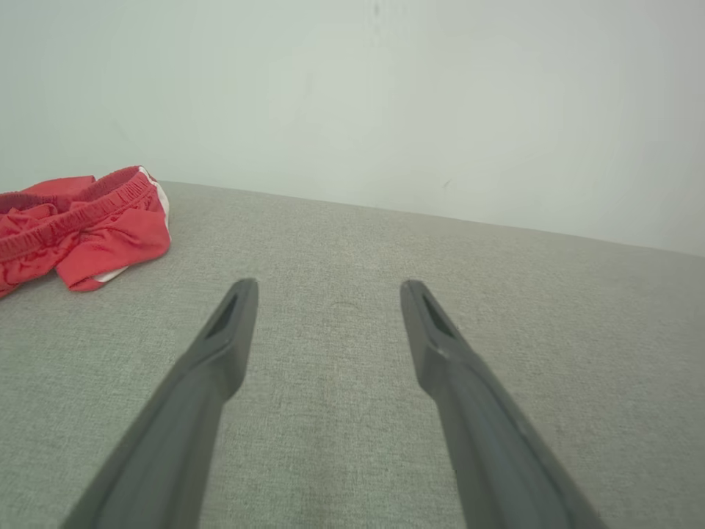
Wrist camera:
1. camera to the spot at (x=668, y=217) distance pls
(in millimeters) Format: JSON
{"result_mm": 742}
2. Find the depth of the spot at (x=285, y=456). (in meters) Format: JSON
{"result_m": 0.181}
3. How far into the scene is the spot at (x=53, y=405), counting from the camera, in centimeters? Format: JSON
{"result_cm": 17.5}
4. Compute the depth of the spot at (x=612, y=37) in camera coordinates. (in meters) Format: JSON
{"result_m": 0.579}
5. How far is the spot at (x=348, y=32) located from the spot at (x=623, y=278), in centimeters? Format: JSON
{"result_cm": 49.9}
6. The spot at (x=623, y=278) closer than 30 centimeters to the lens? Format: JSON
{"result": false}
